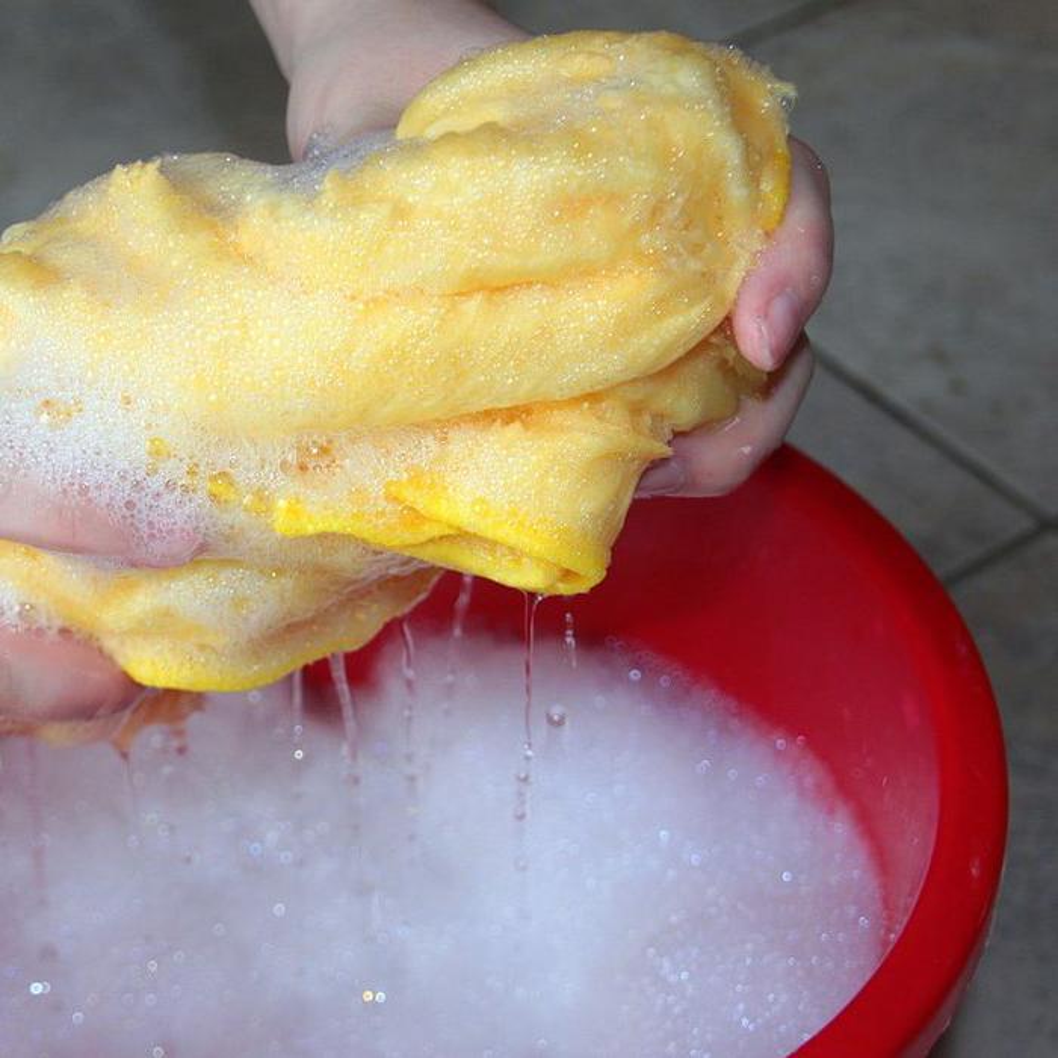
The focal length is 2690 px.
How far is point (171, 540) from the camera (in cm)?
85.9
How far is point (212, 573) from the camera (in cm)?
88.9
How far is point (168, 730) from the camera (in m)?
1.098
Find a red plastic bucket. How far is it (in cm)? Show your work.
Position in the image: (835, 688)
Edges: (689, 502), (984, 933)
Apparent size = √((984 - 689)² + (933 - 502)²) = 522 px
Physical size ≈ 19.0 cm
Depth = focal length × physical size / apparent size = 2690 × 19.0 / 522 = 97.9 cm
